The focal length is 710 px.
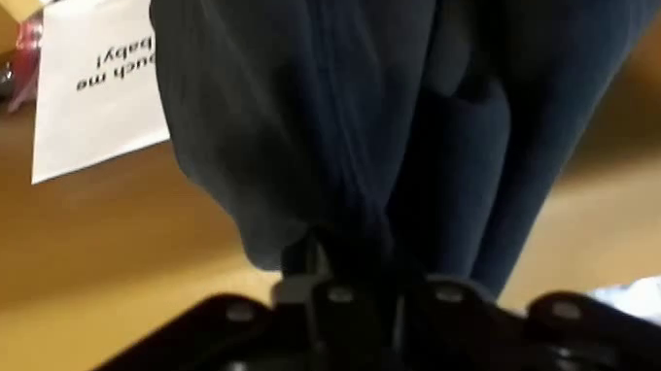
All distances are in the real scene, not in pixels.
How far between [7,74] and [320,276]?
1007 mm

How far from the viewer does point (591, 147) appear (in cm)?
59.9

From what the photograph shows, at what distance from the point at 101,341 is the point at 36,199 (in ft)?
0.663

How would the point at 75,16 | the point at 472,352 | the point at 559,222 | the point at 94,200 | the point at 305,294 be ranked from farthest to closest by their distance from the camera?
the point at 75,16 → the point at 94,200 → the point at 559,222 → the point at 305,294 → the point at 472,352

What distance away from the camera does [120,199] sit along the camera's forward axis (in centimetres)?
74.3

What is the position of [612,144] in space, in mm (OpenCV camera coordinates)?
(216, -32, 594)

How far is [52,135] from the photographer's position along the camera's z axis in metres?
0.813

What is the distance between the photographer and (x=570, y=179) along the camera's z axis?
59.5 centimetres

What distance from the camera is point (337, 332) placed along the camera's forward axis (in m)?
0.114

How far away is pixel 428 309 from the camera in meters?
0.132

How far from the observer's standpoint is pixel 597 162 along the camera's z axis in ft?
1.943

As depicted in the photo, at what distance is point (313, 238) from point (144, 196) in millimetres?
604

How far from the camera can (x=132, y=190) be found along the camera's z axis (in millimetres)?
745

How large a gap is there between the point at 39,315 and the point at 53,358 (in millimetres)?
64

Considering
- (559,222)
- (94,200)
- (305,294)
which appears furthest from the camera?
(94,200)

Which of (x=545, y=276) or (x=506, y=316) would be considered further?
(x=545, y=276)

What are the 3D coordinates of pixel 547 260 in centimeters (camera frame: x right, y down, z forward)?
(18.1, 6.5, 63.7)

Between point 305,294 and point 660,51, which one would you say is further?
point 660,51

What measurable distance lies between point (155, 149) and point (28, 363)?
274 millimetres

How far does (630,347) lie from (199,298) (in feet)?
1.885

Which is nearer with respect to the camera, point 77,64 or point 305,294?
point 305,294

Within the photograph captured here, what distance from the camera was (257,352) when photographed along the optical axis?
0.118 meters

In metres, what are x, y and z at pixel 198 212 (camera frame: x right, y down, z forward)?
(-0.131, 0.027, 0.695)
